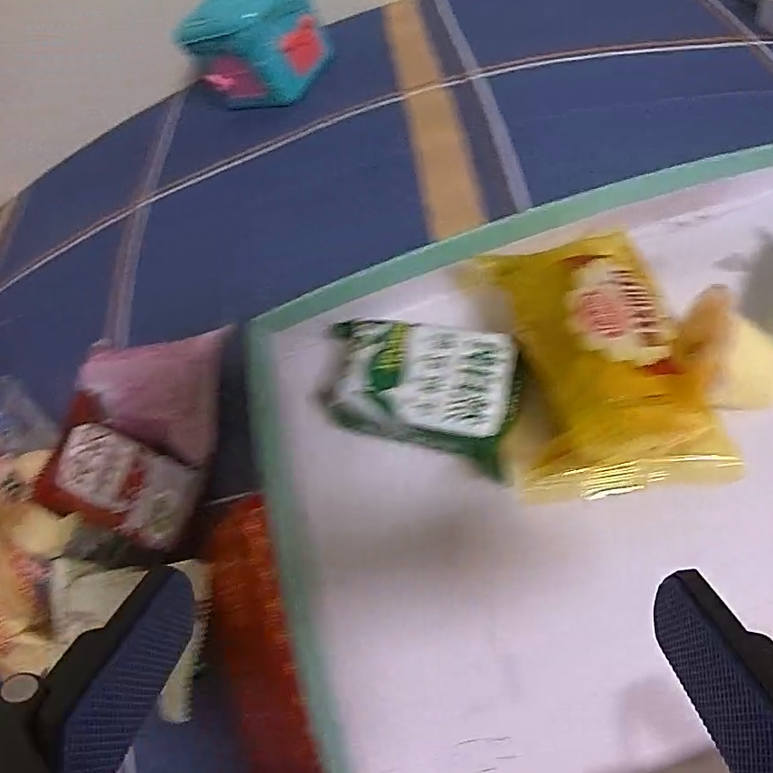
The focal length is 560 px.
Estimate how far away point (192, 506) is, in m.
0.225
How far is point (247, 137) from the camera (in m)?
0.330
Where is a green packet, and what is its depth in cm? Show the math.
Pixel: (442, 388)
Opposite edges: (334, 380), (518, 409)
Apparent size = √((518 - 334)² + (409 - 380)²) = 186 px
True size ≈ 6.8 cm
Distance = focal length · true size / apparent size = 560 · 6.8 / 186 = 20.5 cm
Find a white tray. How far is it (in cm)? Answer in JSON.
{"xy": [502, 719], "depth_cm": 16.5}
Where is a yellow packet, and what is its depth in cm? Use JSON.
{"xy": [592, 319], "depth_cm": 16.2}
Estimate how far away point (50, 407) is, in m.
0.285
